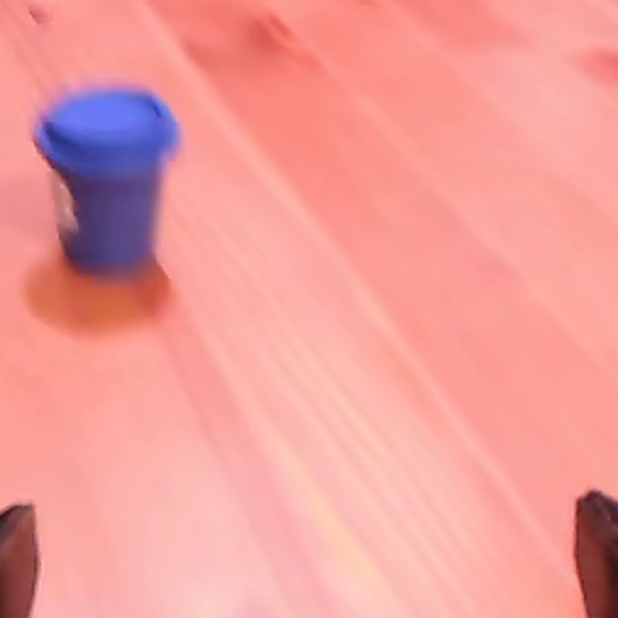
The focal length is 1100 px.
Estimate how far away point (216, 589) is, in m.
0.213
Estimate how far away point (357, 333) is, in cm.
28.1
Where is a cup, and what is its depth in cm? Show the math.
Location: (111, 138)
Edge pixels: (94, 88), (140, 268)
Apparent size = √((140 − 94)² + (268 − 88)²) = 186 px
True size ≈ 4.8 cm
Distance = focal length × true size ÷ apparent size = 1100 × 4.8 ÷ 186 = 28.4 cm
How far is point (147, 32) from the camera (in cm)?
41.3
